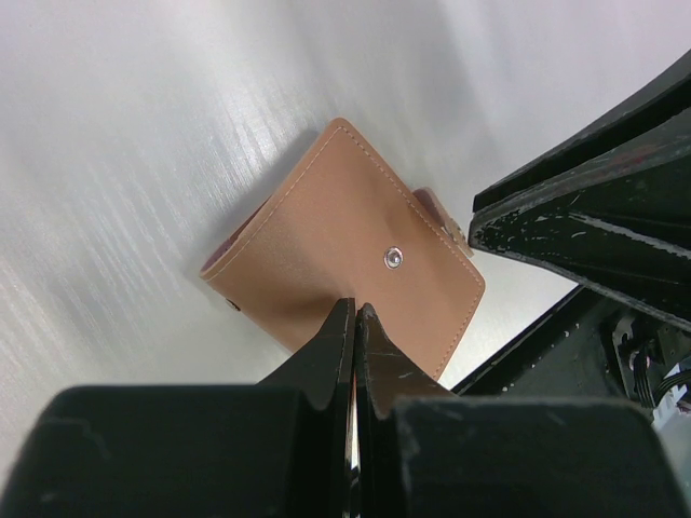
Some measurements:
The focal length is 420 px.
Q1. is the camera less than 310 millimeters away from the spot at (332, 308)
A1. yes

Q2. Please report the distance between the lens and the spot at (577, 48). Use a full sentence.
A2. Relative to the camera, the spot at (577, 48) sits at a depth of 228 millimeters.

Q3. How far is the card holder located at (335, 237) from where the picture was taken? Use a full sentence.
A3. The card holder located at (335, 237) appears at a camera distance of 145 millimeters.

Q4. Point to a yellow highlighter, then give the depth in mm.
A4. I don't see the yellow highlighter anywhere in the frame.

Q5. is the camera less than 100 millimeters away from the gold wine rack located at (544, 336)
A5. I can't spot any gold wine rack.

